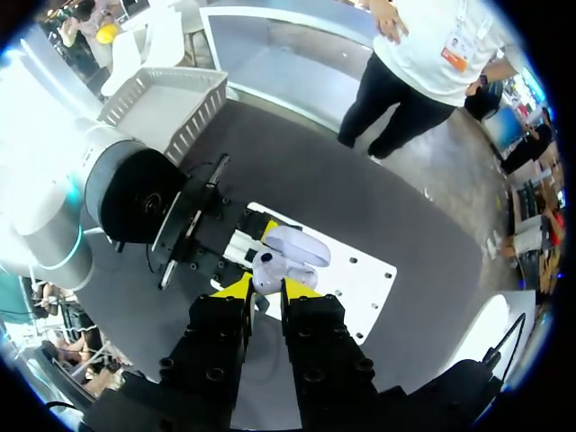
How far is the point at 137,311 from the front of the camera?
0.268 meters

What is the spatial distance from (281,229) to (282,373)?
12.12 inches

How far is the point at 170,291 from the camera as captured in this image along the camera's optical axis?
281mm

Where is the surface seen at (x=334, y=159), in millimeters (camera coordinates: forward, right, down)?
(332, 105, -95)

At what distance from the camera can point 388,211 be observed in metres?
0.311

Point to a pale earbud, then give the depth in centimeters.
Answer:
(263, 268), 11.2 centimeters

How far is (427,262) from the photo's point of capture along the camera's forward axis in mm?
287

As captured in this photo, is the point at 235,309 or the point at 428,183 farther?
the point at 428,183

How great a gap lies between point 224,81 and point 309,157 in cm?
22.6

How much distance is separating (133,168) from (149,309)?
1.068 feet

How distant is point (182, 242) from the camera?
13.5 cm

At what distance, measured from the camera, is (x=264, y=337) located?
0.879 ft

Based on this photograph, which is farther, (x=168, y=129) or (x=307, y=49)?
(x=307, y=49)

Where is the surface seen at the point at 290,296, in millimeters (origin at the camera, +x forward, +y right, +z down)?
(89, 6, 43)

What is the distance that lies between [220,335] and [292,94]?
1.370m

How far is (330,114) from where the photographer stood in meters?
1.100

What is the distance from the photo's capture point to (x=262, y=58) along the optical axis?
1.221m

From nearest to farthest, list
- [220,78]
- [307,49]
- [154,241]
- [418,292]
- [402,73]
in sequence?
[154,241] → [418,292] → [220,78] → [402,73] → [307,49]
